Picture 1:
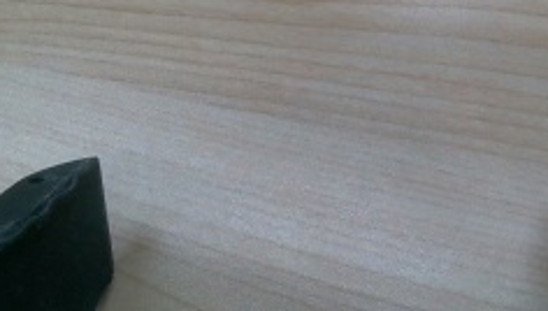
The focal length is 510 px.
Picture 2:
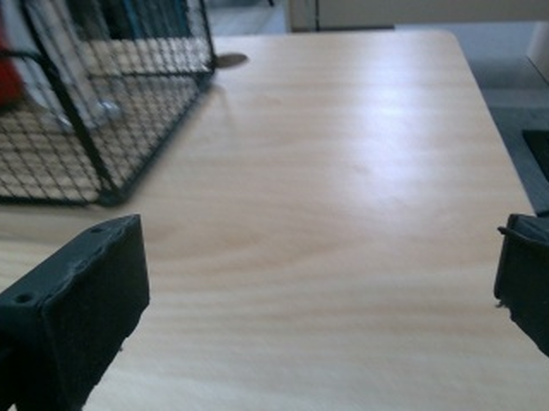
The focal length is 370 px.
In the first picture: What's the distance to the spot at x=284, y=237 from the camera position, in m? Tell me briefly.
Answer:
Somewhere near 0.102 m.
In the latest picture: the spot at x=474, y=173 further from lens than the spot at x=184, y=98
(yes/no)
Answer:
no
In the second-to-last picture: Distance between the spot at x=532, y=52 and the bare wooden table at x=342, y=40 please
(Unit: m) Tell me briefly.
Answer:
Close to 0.046 m.
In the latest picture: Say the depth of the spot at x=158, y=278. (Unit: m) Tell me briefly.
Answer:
Looks like 0.201 m.
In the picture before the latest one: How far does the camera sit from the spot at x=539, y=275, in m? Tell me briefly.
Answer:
About 0.095 m from the camera.
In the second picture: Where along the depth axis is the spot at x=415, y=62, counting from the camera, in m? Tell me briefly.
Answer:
Close to 0.367 m.
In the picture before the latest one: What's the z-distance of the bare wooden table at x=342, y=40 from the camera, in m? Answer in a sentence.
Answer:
It's roughly 0.122 m from the lens.
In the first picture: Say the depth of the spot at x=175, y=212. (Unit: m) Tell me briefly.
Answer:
0.107 m, roughly.
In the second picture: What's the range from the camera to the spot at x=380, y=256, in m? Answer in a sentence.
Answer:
I'd say 0.193 m.
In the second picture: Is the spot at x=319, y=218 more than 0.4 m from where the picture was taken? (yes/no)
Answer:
no
